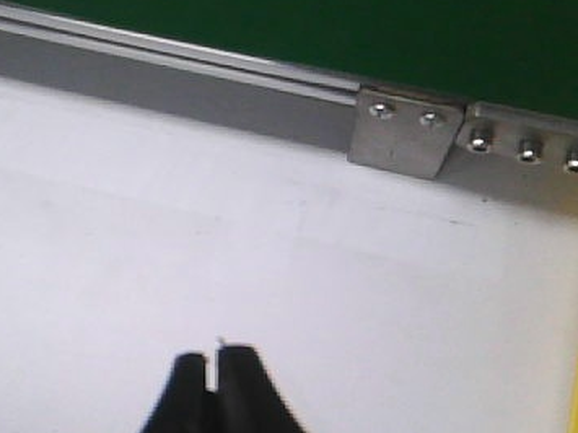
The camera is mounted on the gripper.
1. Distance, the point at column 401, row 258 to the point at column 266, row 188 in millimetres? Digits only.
58
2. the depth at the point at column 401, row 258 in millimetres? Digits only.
307
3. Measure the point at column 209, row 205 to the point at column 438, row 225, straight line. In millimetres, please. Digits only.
88
